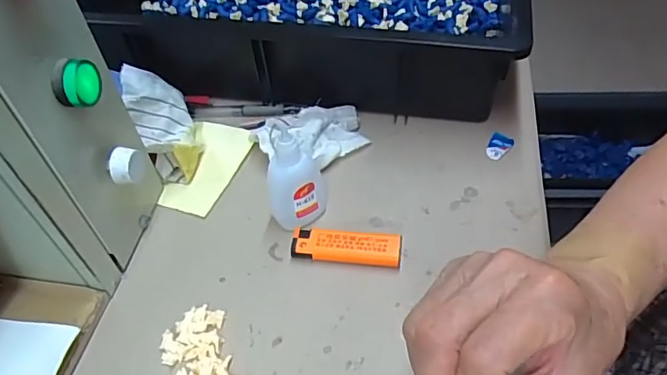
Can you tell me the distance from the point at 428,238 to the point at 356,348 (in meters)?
0.103

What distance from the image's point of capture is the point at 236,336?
34.1cm

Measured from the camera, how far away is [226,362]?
328 millimetres

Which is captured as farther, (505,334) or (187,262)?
(187,262)

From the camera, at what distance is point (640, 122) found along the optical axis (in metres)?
1.069

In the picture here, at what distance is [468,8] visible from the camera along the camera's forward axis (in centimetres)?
51.7

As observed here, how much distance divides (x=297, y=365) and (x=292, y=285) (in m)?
0.060

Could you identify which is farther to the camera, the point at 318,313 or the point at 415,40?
the point at 415,40

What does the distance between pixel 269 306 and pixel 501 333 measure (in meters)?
0.193

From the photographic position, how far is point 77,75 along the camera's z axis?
30.0 centimetres

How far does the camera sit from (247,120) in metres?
0.486

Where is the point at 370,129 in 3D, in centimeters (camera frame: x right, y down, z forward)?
(3.4, -5.4, 46.8)

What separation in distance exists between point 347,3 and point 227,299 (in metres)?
0.351

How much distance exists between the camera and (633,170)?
0.344 m

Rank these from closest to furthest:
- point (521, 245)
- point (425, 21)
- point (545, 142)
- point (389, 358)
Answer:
point (389, 358), point (521, 245), point (425, 21), point (545, 142)

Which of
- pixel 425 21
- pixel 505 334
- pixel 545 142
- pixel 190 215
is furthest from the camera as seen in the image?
pixel 545 142

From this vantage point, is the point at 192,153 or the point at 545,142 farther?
the point at 545,142

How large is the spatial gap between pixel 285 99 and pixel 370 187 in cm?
13.4

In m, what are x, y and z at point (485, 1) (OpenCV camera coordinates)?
(0.155, -0.190, 0.517)

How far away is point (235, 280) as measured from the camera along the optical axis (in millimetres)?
373

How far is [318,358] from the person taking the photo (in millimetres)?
329

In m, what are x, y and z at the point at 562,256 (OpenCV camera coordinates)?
(0.128, 0.039, 0.285)

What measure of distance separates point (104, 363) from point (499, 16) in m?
0.460
